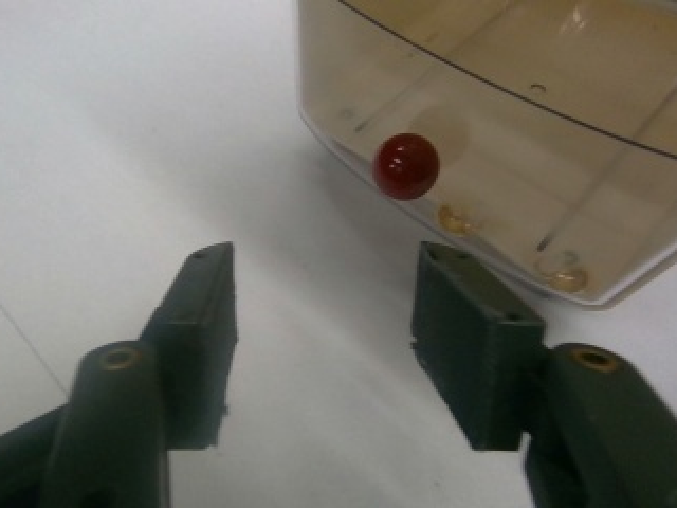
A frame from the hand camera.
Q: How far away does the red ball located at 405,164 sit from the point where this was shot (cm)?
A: 11.5 cm
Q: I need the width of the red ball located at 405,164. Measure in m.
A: 0.016 m
